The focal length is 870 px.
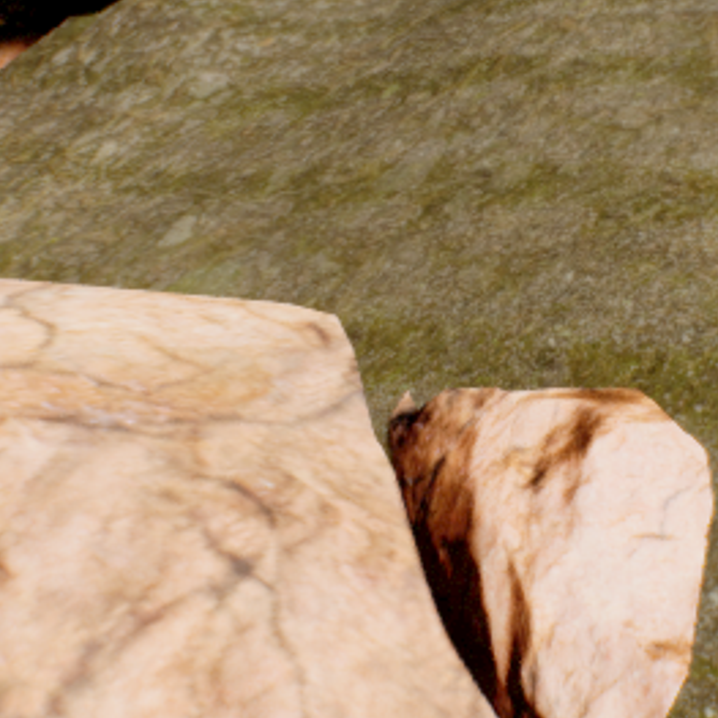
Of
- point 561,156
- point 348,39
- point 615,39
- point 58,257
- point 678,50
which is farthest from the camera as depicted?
point 348,39

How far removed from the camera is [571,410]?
24.7 ft

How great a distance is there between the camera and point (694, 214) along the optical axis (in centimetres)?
937

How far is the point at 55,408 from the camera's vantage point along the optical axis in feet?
29.1

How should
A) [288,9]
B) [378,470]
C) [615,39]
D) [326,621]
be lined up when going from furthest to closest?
[288,9] → [615,39] → [378,470] → [326,621]

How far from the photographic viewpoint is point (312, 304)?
39.6 feet

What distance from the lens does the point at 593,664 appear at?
597 centimetres

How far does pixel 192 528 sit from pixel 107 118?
17.1 meters

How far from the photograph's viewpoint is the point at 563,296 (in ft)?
30.7

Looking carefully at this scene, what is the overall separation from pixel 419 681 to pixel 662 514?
2.10 m

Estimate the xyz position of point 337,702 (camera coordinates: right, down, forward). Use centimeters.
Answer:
(-7, 221, 639)

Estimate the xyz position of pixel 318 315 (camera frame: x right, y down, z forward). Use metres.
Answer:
(-0.45, -0.61, 11.42)

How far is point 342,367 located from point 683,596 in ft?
16.9

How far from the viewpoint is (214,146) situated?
1885cm

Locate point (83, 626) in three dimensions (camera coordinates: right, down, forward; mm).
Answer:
(-1767, 1726, 6807)

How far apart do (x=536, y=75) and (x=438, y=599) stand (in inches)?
378

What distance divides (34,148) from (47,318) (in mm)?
13872

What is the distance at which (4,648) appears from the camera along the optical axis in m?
6.74

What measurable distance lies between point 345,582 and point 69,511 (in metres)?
2.21

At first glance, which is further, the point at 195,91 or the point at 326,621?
the point at 195,91

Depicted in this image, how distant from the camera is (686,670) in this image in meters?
5.78

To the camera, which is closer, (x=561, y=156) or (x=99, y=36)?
(x=561, y=156)
